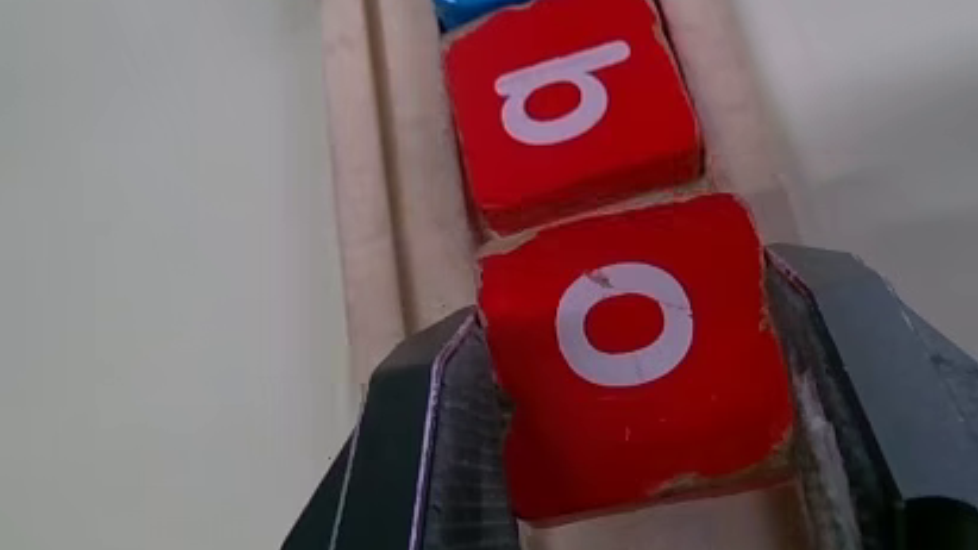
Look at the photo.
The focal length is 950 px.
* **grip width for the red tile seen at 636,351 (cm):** 2.7
